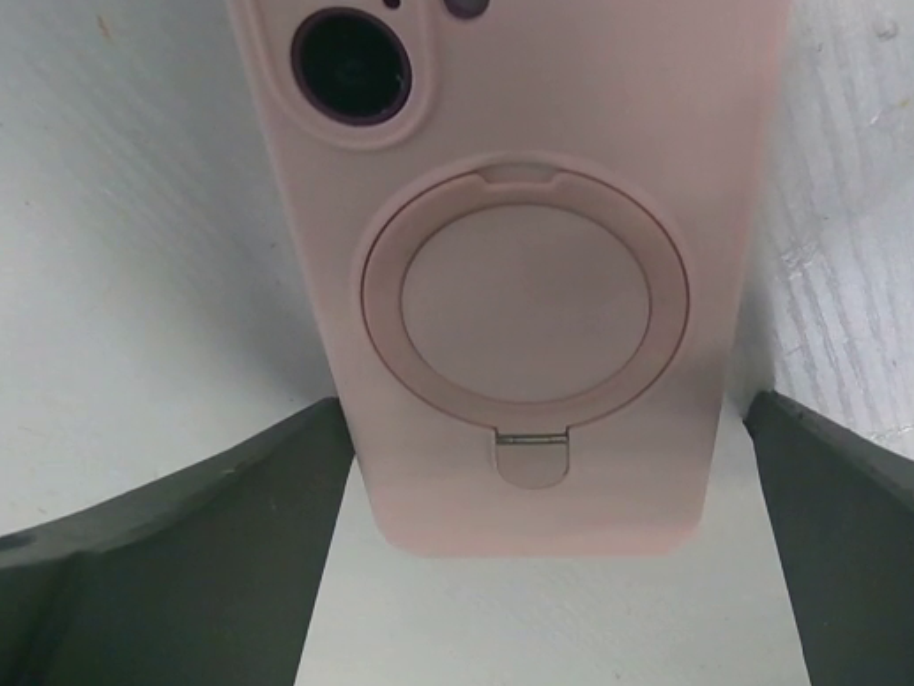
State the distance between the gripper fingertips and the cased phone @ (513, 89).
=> about 73 mm
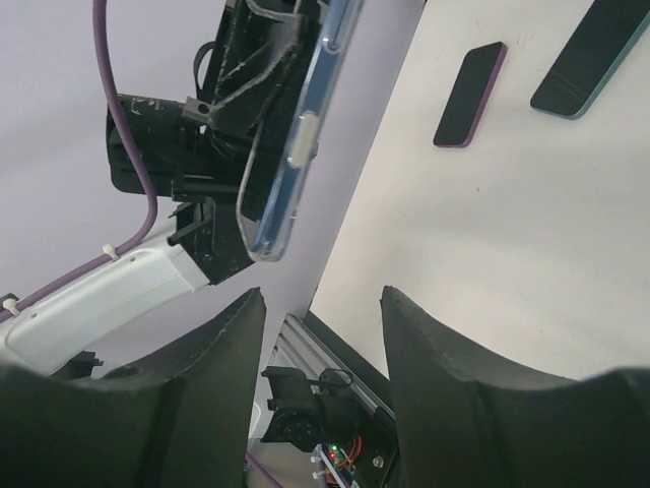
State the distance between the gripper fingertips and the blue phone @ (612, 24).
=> about 449 mm
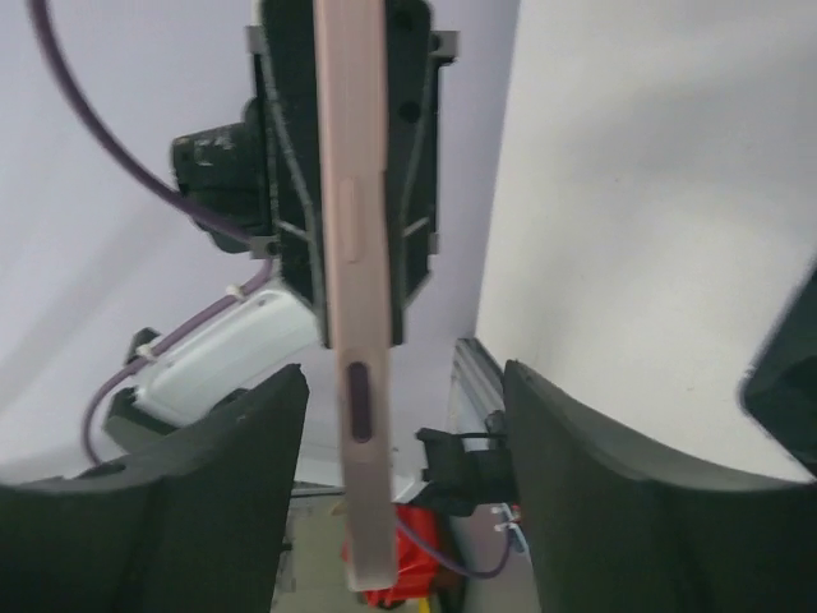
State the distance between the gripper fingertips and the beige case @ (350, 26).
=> about 91 mm
